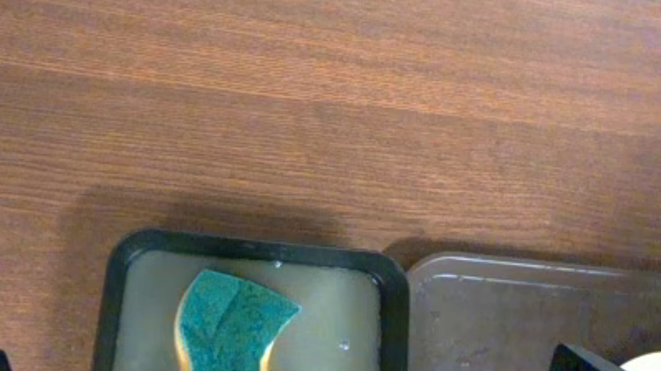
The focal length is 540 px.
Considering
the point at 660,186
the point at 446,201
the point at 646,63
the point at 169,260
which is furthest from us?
the point at 646,63

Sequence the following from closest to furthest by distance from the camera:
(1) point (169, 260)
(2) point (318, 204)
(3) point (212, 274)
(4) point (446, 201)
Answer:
(3) point (212, 274) → (1) point (169, 260) → (2) point (318, 204) → (4) point (446, 201)

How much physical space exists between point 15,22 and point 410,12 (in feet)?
1.033

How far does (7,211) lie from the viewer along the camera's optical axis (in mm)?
339

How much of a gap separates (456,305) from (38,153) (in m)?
0.314

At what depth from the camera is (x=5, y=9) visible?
0.381 m

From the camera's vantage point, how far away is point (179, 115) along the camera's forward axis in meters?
0.390

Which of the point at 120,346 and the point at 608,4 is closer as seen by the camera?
the point at 120,346

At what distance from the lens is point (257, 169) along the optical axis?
39.1cm

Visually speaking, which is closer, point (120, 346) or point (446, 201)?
point (120, 346)

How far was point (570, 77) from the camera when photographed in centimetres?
48.8

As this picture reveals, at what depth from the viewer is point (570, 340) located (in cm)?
40.9

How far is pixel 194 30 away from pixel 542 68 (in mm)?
299

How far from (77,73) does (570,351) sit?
381 millimetres

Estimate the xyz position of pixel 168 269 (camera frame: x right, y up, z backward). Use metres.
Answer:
(-0.108, -0.056, -0.349)

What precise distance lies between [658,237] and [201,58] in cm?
39.4

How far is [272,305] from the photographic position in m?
0.331

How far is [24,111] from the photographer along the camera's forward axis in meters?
0.362

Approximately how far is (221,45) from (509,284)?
0.284 m

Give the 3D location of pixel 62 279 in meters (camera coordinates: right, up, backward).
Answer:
(-0.175, -0.061, -0.335)

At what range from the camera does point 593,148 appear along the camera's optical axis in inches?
18.50

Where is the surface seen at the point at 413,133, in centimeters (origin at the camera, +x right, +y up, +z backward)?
(6.4, 4.1, -43.2)

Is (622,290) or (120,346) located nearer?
(120,346)
